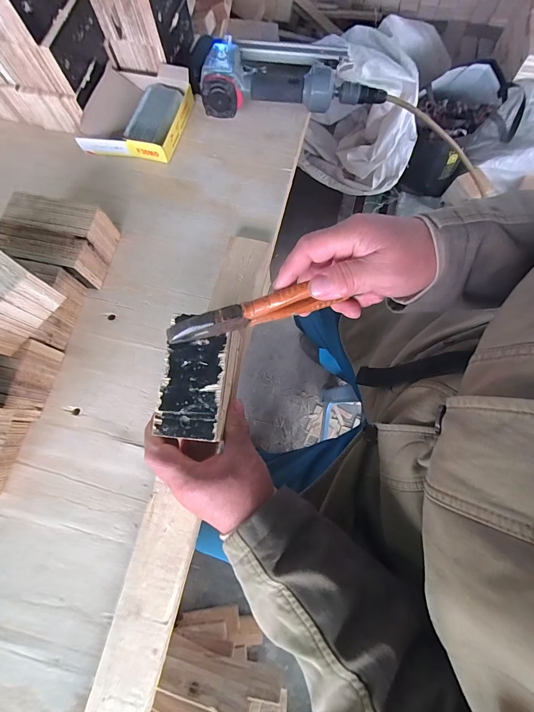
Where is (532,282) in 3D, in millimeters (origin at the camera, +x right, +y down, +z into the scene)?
(175, -49, 209)

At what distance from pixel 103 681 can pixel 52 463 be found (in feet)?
0.76

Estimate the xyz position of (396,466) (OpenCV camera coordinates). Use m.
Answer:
(0.129, 0.109, 0.321)

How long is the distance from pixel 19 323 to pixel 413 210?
3.506 ft

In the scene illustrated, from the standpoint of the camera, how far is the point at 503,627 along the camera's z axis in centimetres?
14.2

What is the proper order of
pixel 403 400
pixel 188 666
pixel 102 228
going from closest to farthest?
pixel 403 400, pixel 102 228, pixel 188 666

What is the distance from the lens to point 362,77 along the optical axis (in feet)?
2.52

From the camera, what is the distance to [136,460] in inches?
15.78

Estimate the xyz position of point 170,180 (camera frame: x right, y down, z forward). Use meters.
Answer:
(-0.148, -0.272, 0.500)

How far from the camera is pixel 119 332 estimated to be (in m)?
0.44

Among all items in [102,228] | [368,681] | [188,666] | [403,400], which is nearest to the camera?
[368,681]

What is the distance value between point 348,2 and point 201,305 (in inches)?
54.51

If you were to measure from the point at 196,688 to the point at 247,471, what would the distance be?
2.643ft

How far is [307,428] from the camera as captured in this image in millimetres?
1025

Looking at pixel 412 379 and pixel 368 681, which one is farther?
pixel 412 379

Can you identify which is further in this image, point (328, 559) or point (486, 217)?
point (328, 559)

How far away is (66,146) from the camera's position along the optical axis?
522 mm

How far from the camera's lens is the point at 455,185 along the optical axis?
0.99 m

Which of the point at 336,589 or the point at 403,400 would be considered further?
the point at 403,400

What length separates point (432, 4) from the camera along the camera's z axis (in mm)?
1267

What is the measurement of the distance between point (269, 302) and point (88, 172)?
0.43m

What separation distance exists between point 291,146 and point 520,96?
2.958ft

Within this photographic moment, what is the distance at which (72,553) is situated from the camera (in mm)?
380
